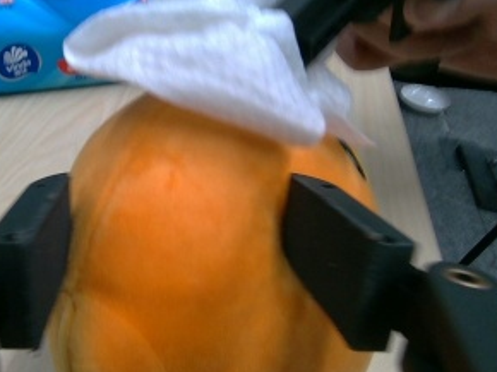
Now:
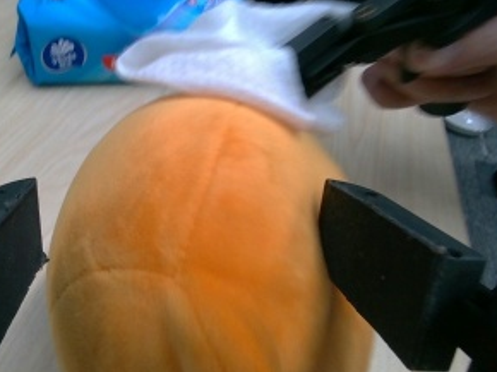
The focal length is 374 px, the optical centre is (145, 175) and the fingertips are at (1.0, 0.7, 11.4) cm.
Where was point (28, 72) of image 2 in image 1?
out of view
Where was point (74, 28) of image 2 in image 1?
[26, 34]
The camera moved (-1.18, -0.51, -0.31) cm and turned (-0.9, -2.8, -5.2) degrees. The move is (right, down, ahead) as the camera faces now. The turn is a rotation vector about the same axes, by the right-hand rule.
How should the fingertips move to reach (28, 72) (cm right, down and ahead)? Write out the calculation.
Same point in image 1: out of view, so can't triangulate
Depth ≈ 31.5 cm
Right of the camera = (x − centre x) × depth ÷ focal length = (28 − 145) × 31.5 ÷ 374 = -9.9 cm
Down from the camera = (y − centre y) × depth ÷ focal length = (72 − 175) × 31.5 ÷ 374 = -8.7 cm
From the fingertips = (right, down, depth) − fingertips = (-9.9, -8.7, 31.5) − (1.0, 0.7, 11.4) = (-10.9, -9.4, 20.1) cm
Would the fingertips close on that exact spot? no
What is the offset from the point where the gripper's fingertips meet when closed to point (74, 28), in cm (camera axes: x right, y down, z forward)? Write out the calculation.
Same point in image 1: (26, 34)
Lens distortion: small
Without the rotation = (26, 34) rotated by (0.9, 2.8, 5.2) degrees = (58, 20)
Parallax in x = 58 − 74 = -16 px
Pixels from centre = 58 − 145 = -87 px
Depth = (focal length × move right − pixels from centre × move ahead) ÷ parallax = (374 × (-1.18) − (-87) × (-0.31)) ÷ (-16) = (-441.32 − 26.97) ÷ (-16) = -468.29 ÷ (-16) = 29.3 cm
Right of the camera = (x − centre x) × depth ÷ focal length = (74 − 145) × 29.3 ÷ 374 = -5.6 cm
Down from the camera = (y − centre y) × depth ÷ focal length = (28 − 175) × 29.3 ÷ 374 = -11.5 cm
From the fingertips = (right, down, depth) − fingertips = (-5.6, -11.5, 29.3) − (1.0, 0.7, 11.4) = (-6.6, -12.2, 17.9) cm
Would the fingertips close on that exact spot? no
